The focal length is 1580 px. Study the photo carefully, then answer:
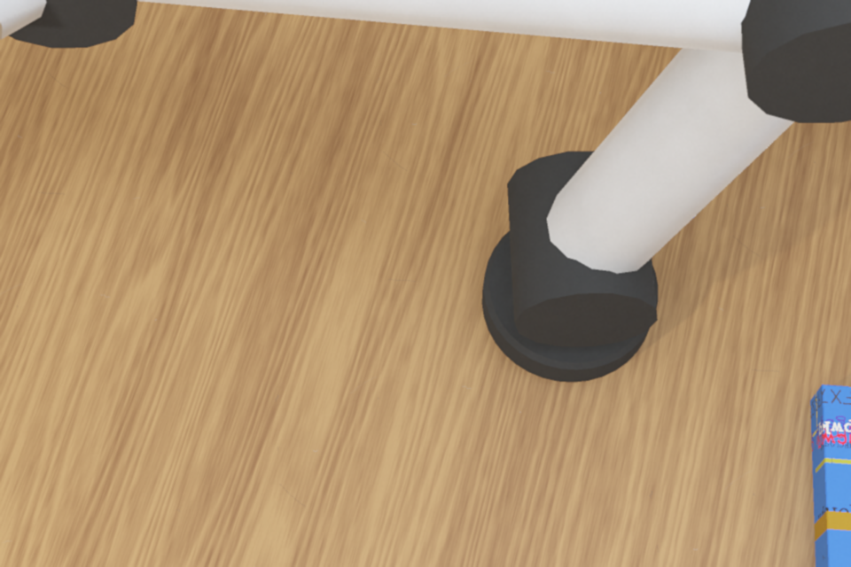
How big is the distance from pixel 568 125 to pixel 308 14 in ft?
1.290

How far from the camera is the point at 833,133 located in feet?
4.175

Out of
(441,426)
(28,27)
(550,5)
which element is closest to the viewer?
(550,5)

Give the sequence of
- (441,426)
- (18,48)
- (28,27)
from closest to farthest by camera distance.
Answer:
(28,27)
(441,426)
(18,48)

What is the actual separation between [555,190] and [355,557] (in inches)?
11.70

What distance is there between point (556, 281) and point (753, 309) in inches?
8.69

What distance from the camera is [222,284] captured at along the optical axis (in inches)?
47.54

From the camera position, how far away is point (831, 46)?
77.6 cm

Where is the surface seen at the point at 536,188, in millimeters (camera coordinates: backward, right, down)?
(-1097, 77, -66)

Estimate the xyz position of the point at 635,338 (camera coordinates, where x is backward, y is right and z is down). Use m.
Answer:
(-1.160, 0.154, 0.041)

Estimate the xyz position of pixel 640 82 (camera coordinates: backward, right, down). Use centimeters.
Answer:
(-128.8, 17.6, -16.4)

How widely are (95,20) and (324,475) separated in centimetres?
37.1

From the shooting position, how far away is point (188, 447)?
115.5cm

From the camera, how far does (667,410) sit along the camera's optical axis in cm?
117.4

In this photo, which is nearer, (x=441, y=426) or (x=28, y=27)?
(x=28, y=27)

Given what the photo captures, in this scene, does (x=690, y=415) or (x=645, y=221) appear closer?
(x=645, y=221)

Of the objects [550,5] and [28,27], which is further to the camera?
[28,27]

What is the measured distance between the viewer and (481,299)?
1.207 metres

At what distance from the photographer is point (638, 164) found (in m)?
0.958

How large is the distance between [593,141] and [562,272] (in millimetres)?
232

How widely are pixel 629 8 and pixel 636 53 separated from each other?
476mm

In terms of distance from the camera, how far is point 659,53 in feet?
4.263

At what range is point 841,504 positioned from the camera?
111.0 centimetres
